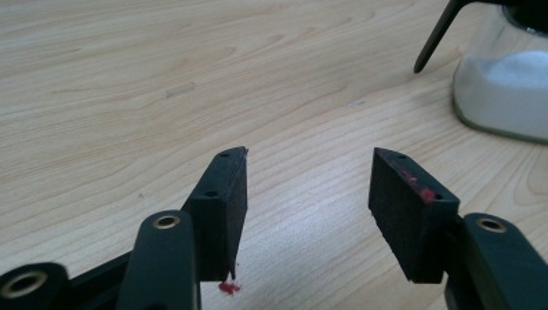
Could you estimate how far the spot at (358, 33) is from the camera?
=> Roughly 11.3 in
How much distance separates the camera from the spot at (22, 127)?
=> Roughly 7.4 in
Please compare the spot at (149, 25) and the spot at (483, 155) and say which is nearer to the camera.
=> The spot at (483, 155)
